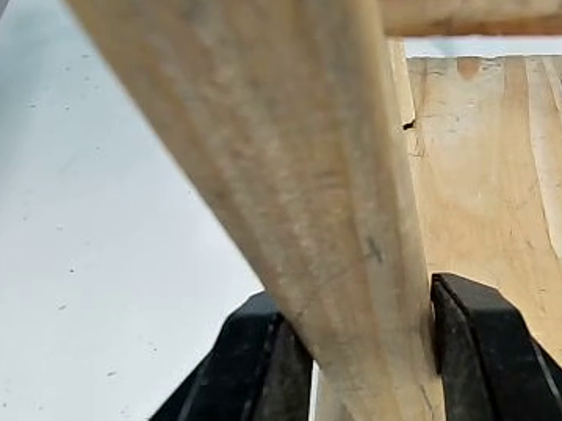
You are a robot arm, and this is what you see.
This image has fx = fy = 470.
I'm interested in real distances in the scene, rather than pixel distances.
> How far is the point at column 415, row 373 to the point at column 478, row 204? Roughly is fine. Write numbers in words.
ten centimetres
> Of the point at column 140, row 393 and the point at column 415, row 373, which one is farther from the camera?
the point at column 140, row 393
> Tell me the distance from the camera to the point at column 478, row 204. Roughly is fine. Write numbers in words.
seventeen centimetres
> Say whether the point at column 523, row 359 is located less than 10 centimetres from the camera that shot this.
yes
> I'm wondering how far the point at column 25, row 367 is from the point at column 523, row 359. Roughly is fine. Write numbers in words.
sixteen centimetres
